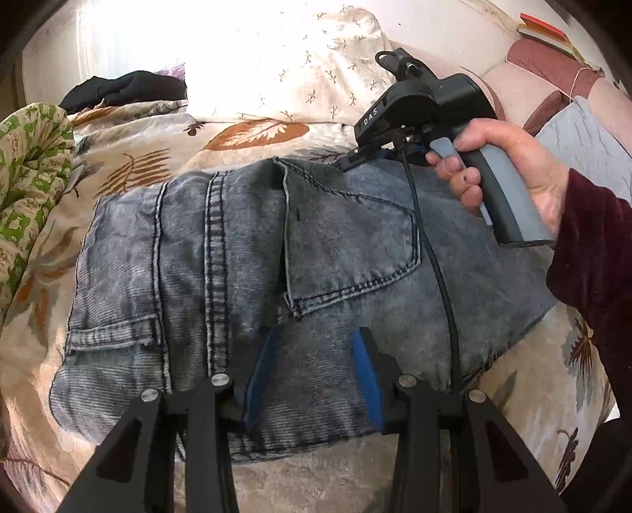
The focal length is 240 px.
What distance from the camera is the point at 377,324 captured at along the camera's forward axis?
130 millimetres

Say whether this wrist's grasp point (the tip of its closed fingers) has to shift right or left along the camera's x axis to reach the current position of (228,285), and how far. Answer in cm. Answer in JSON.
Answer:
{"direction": "left", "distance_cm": 3.9}

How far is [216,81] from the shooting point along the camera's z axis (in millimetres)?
271

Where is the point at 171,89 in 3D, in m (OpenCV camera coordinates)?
(-0.274, -0.355, 0.314)

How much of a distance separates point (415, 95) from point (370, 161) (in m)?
0.106

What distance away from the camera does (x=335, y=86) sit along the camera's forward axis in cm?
30.1

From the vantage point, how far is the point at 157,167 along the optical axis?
23.2cm

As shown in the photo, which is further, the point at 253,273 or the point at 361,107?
the point at 361,107

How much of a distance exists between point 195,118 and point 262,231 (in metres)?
0.347

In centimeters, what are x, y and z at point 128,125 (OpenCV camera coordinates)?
(-31.7, -25.3, 27.1)

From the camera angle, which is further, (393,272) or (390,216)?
(390,216)

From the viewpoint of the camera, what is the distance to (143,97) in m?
0.282

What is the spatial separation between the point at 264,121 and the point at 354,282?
32.5 centimetres

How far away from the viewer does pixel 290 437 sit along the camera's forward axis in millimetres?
86

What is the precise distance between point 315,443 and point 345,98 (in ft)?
1.405

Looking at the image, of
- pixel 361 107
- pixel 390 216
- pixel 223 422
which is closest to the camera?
pixel 223 422

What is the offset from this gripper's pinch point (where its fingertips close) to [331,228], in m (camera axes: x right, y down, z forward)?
(0.013, -0.063, 0.025)

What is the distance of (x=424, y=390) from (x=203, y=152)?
315 mm

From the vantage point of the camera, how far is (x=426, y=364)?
11.9 cm

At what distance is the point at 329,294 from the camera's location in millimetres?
131

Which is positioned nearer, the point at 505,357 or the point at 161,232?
the point at 161,232

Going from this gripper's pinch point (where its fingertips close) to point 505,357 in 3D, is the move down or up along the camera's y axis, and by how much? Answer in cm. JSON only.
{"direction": "down", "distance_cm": 3.5}

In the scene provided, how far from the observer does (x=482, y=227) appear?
20.1 centimetres

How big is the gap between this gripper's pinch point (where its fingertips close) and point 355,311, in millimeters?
27

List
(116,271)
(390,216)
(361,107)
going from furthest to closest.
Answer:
1. (361,107)
2. (390,216)
3. (116,271)

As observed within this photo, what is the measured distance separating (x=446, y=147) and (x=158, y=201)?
0.205 metres

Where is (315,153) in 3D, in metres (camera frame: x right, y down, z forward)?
(0.005, -0.144, 0.273)
